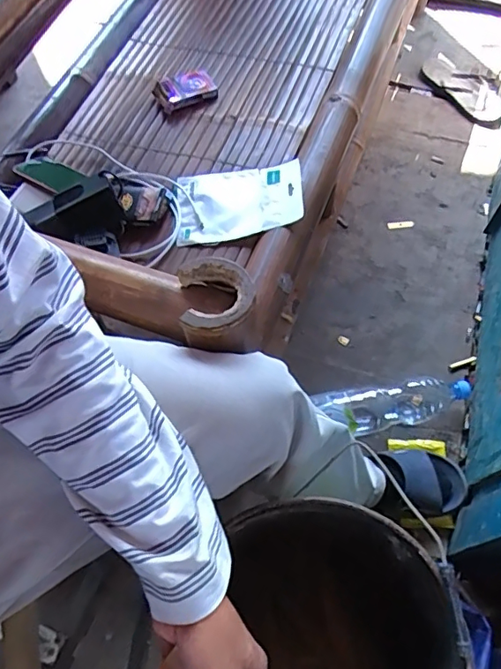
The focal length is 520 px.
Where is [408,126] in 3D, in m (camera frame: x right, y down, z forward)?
(0.409, -0.537, 1.338)

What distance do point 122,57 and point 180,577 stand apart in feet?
3.159

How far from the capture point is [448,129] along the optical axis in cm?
131.7

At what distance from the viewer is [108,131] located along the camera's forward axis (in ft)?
2.911

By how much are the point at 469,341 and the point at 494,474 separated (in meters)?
0.346

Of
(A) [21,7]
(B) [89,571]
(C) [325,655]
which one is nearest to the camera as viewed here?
(C) [325,655]

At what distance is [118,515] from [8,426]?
0.355ft

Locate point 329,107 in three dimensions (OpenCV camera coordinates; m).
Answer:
(0.132, -0.379, 0.865)

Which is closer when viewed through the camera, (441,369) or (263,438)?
(263,438)

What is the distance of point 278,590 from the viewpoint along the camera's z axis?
70.1 centimetres

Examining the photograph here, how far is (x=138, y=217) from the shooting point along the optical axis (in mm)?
764

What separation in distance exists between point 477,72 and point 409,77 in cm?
17.7

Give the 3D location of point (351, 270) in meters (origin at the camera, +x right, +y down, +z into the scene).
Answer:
(0.219, -0.139, 1.124)

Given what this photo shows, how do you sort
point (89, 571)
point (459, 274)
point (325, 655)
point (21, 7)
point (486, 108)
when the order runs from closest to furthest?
1. point (325, 655)
2. point (89, 571)
3. point (21, 7)
4. point (459, 274)
5. point (486, 108)

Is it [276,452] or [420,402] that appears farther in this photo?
[420,402]

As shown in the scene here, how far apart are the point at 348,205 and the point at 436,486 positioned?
66.3 cm

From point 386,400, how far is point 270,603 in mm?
411

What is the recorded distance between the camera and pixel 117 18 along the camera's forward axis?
1043mm

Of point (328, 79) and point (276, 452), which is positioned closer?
point (276, 452)

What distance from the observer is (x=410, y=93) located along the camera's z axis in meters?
1.402

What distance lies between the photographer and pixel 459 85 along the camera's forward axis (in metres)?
1.383

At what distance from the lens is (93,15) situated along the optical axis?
5.216 ft

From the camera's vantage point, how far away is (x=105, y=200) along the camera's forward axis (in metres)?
0.750
